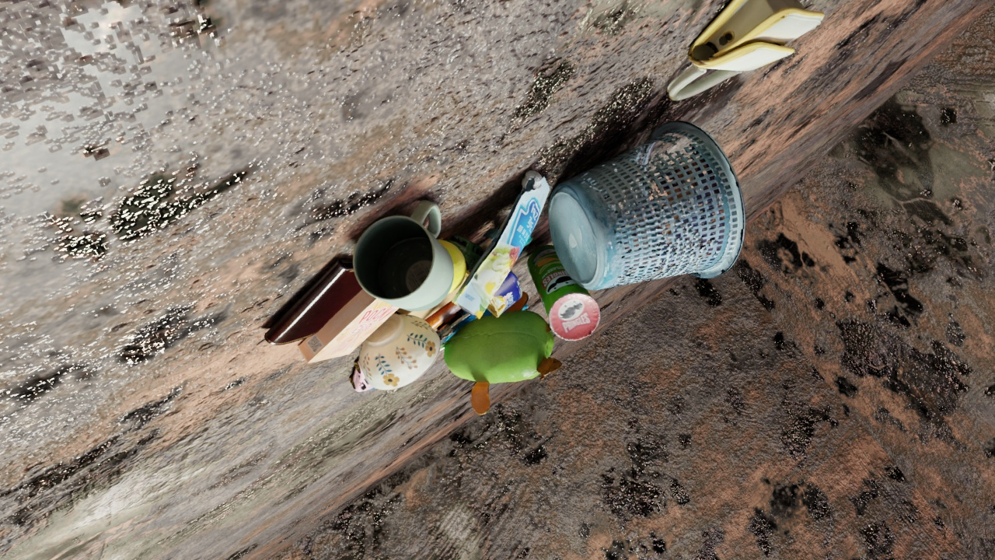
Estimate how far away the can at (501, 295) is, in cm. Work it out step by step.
Edges: (516, 275), (476, 317)
True size ≈ 8.2 cm
Apparent size = sqrt((516 - 476)^2 + (317 - 275)^2) = 58 px
Focal length ≈ 710 px
Depth = focal length * true size / apparent size = 710 * 8.2 / 58 = 100.4 cm
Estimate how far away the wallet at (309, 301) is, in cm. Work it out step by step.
Edges: (266, 341), (351, 259)
True size ≈ 12.7 cm
Apparent size = sqrt((351 - 266)^2 + (341 - 259)^2) = 118 px
Depth = focal length * true size / apparent size = 710 * 12.7 / 118 = 76.4 cm
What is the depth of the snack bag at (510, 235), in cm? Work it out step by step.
Edges: (543, 176), (468, 313)
True size ≈ 19.0 cm
Apparent size = sqrt((543 - 468)^2 + (313 - 176)^2) = 156 px
Depth = focal length * true size / apparent size = 710 * 19.0 / 156 = 86.5 cm
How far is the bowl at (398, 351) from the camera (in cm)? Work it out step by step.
Edges: (366, 386), (430, 326)
True size ≈ 11.7 cm
Apparent size = sqrt((430 - 366)^2 + (386 - 326)^2) = 88 px
Depth = focal length * true size / apparent size = 710 * 11.7 / 88 = 94.4 cm
